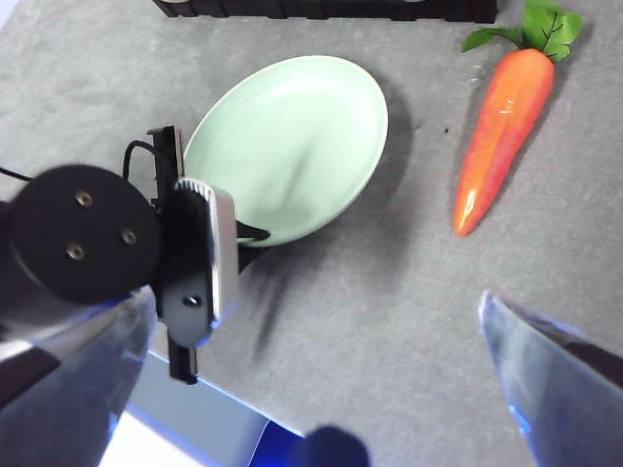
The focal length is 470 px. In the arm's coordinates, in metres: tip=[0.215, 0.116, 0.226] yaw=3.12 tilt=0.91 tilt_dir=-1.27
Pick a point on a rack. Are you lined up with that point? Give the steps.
Rack: pixel (324, 4)
Going straight down, the gripper lands at: (441, 393)
Gap right in the picture ~ -0.071 m
Gap up in the picture ~ 0.356 m
Picture right, in the arm's axes = (cos(yaw), sin(yaw)) = (cos(3.12), sin(3.12)) = (-1.000, 0.022)
Picture up, in the arm's axes = (-sin(yaw), cos(yaw)) = (-0.022, -1.000)
Move = gap right * picture right + gap up * picture up = -0.071 * (-1.000, 0.022) + 0.356 * (-0.022, -1.000) = (0.063, -0.358) m
New position = tip + move = (0.215, 0.116) + (0.063, -0.358) = (0.278, -0.242) m
Distance to move = sqrt(0.063**2 + (-0.358)**2) = 0.364 m
Lined up (within 0.02 m)? 0.364 >= 0.02, so no
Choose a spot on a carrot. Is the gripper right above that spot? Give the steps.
Carrot: pixel (498, 135)
Going straight down, the gripper lands at: (441, 393)
Gap right in the picture ~ 0.062 m
Gap up in the picture ~ 0.163 m
Picture right, in the arm's axes = (cos(yaw), sin(yaw)) = (cos(3.12), sin(3.12)) = (-1.000, 0.022)
Picture up, in the arm's axes = (-sin(yaw), cos(yaw)) = (-0.022, -1.000)
Move = gap right * picture right + gap up * picture up = 0.062 * (-1.000, 0.022) + 0.163 * (-0.022, -1.000) = (-0.066, -0.162) m
New position = tip + move = (0.215, 0.116) + (-0.066, -0.162) = (0.149, -0.046) m
Distance to move = sqrt((-0.066)**2 + (-0.162)**2) = 0.175 m
Lined up (within 0.02 m)? 0.175 >= 0.02, so no
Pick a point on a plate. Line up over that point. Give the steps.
Plate: pixel (292, 140)
Going straight down, the gripper lands at: (441, 393)
Gap right in the picture ~ -0.111 m
Gap up in the picture ~ 0.222 m
Picture right, in the arm's axes = (cos(yaw), sin(yaw)) = (cos(3.12), sin(3.12)) = (-1.000, 0.022)
Picture up, in the arm's axes = (-sin(yaw), cos(yaw)) = (-0.022, -1.000)
Move = gap right * picture right + gap up * picture up = -0.111 * (-1.000, 0.022) + 0.222 * (-0.022, -1.000) = (0.106, -0.224) m
New position = tip + move = (0.215, 0.116) + (0.106, -0.224) = (0.321, -0.108) m
Distance to move = sqrt(0.106**2 + (-0.224)**2) = 0.248 m
Already lined up (within 0.02 m)? 0.248 >= 0.02, so no
